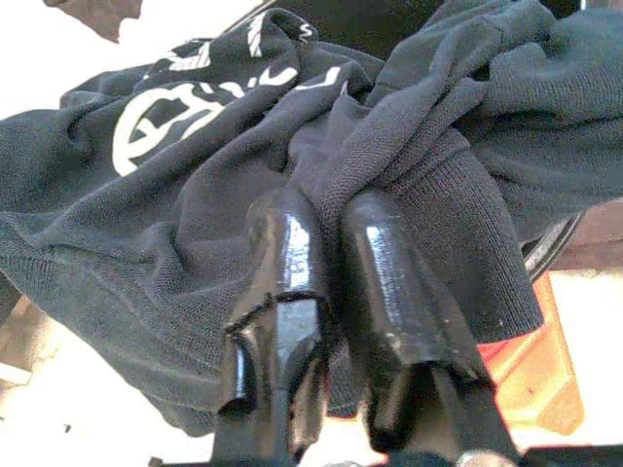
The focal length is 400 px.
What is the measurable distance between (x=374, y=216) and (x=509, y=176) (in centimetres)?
6.4

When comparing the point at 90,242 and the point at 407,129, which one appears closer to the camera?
the point at 407,129

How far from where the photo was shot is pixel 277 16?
22.4cm

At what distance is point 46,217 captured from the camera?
15.6cm

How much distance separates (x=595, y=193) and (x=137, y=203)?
0.489 feet

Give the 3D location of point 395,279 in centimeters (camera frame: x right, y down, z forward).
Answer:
(1.3, 0.8, 6.3)

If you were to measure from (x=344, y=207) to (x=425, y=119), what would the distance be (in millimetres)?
40

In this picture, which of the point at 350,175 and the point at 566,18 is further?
the point at 566,18

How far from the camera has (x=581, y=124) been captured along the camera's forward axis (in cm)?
11.9

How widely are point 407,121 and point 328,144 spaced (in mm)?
28

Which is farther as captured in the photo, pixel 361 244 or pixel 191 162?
pixel 191 162

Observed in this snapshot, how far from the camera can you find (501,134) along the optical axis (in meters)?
0.12

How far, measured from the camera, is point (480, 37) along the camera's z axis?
0.405 feet

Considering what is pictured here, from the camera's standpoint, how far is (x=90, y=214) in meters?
0.14

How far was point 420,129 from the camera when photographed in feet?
0.35

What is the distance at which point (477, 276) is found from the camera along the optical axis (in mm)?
103

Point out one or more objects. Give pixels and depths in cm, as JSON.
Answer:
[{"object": "shirt", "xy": [389, 146], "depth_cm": 9.7}]

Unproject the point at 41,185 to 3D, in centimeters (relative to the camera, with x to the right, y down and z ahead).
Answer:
(-11.8, -1.8, 17.1)
